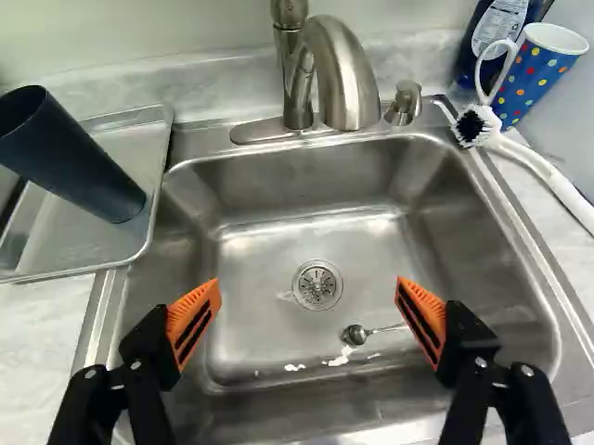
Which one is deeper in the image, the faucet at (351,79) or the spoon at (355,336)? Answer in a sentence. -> Between the faucet at (351,79) and the spoon at (355,336), the one that lies farther from the camera is the spoon.
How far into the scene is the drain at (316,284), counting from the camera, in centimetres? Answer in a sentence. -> The drain at (316,284) lies at roughly 50 cm from the camera.
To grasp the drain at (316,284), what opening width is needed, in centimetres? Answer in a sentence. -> Side to side, the width of the drain at (316,284) is about 11 cm.
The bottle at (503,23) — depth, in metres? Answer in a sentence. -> Seen from the camera, the bottle at (503,23) lies at a depth of 0.33 m.
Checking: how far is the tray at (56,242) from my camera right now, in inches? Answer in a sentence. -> The tray at (56,242) sits 13 in from the camera.
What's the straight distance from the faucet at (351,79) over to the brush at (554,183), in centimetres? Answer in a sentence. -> A straight line from the faucet at (351,79) to the brush at (554,183) would be 39 cm long.
